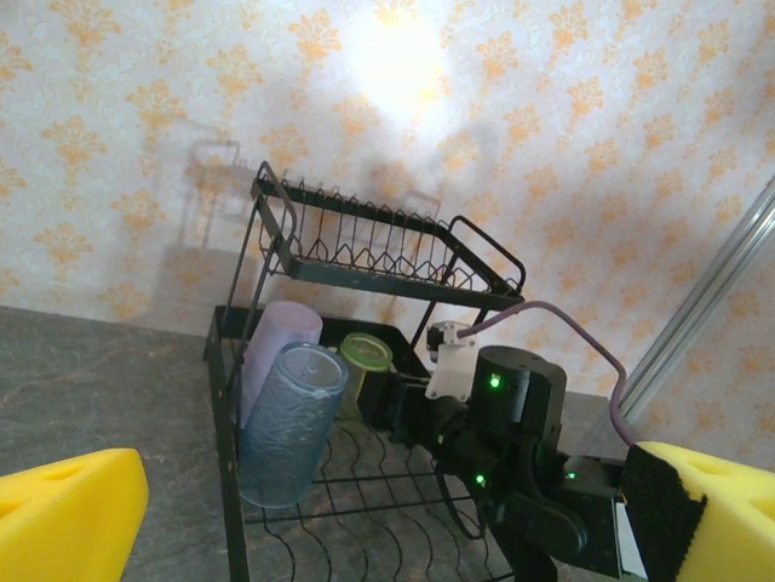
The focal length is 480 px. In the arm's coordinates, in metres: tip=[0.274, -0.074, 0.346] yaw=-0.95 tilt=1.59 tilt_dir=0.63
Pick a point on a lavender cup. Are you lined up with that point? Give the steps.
Lavender cup: pixel (269, 334)
Spot straight below the gripper: below the image
Gap right in the image ≈ -0.051 m
Gap up in the image ≈ 0.341 m
Image right, in the arm's axes = (cos(yaw), sin(yaw)) = (cos(-0.95), sin(-0.95)) = (0.582, -0.813)
Image up, in the arm's axes = (-sin(yaw), cos(yaw)) = (0.813, 0.582)
Move = gap right × image right + gap up × image up = -0.051 × (0.582, -0.813) + 0.341 × (0.813, 0.582) = (0.248, 0.240) m
New position = tip + move = (0.274, -0.074) + (0.248, 0.240) = (0.522, 0.166) m
Length of the move = √(0.248² + 0.240²) = 0.345 m
Lined up (within 0.02 m)? 0.345 ≥ 0.02, so no
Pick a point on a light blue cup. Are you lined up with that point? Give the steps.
Light blue cup: pixel (288, 424)
Spot straight below the gripper: below the image
Gap right in the image ≈ -0.007 m
Gap up in the image ≈ 0.239 m
Image right, in the arm's axes = (cos(yaw), sin(yaw)) = (cos(-0.95), sin(-0.95)) = (0.582, -0.813)
Image up, in the arm's axes = (-sin(yaw), cos(yaw)) = (0.813, 0.582)
Move = gap right × image right + gap up × image up = -0.007 × (0.582, -0.813) + 0.239 × (0.813, 0.582) = (0.190, 0.145) m
New position = tip + move = (0.274, -0.074) + (0.190, 0.145) = (0.464, 0.071) m
Length of the move = √(0.190² + 0.145²) = 0.239 m
Lined up (within 0.02 m)? 0.239 ≥ 0.02, so no
